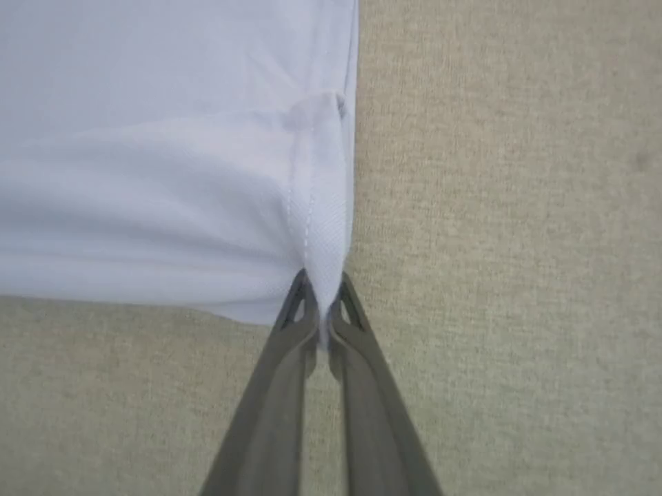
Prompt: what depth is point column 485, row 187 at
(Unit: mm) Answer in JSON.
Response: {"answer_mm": 151}

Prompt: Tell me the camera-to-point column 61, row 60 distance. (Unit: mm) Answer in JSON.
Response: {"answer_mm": 171}

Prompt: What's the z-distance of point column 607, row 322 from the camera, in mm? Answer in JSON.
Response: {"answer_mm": 139}

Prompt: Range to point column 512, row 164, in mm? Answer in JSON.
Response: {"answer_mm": 153}

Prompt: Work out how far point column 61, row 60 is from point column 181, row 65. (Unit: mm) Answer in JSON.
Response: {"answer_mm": 73}

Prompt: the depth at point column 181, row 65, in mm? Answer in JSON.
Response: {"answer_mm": 166}

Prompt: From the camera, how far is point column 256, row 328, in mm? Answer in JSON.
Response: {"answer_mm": 146}

